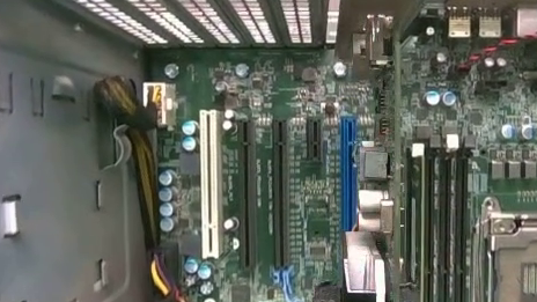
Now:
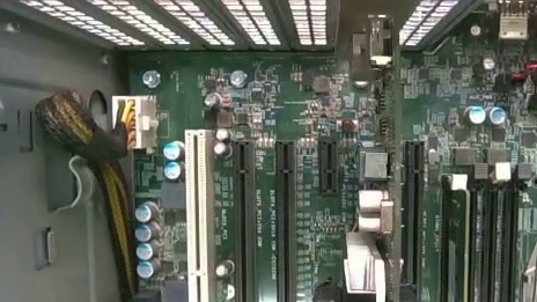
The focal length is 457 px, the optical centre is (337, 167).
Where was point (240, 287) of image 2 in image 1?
[243, 238]
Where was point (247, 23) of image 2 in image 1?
[250, 25]
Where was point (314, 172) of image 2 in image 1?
[303, 146]
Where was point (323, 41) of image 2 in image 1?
[309, 39]
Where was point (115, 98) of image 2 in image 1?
[145, 85]
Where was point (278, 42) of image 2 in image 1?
[274, 40]
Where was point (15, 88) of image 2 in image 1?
[80, 72]
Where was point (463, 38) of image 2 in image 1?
[421, 37]
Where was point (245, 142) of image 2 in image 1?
[248, 121]
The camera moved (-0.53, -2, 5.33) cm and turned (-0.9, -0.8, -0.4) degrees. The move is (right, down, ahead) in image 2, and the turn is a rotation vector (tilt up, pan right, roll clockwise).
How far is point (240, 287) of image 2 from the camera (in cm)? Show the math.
In image 1: (243, 238)
Lens distortion: small
Corrected for the turn = (243, 238) rotated by (0.9, 0.8, 0.4) degrees = (249, 230)
Disparity in y = 230 - 287 = -57 px
Pixels from centre = 230 - 167 = 63 px
Depth = (focal length * move down - pixels from centre * move ahead) / disparity = (457 * (-2) - 63 * 5.33) / (-57) = (-914 - 335.79) / (-57) = -1249.79 / (-57) = 21.9 cm
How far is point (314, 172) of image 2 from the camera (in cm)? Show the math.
In image 1: (303, 146)
Lens distortion: small
Corrected for the turn = (303, 146) rotated by (0.9, 0.8, 0.4) degrees = (310, 139)
Disparity in y = 139 - 172 = -33 px
Pixels from centre = 139 - 167 = -28 px
Depth = (focal length * move down - pixels from centre * move ahead) / disparity = (457 * (-2) - (-28) * 5.33) / (-33) = (-914 - (-149.24)) / (-33) = -764.76 / (-33) = 23.2 cm
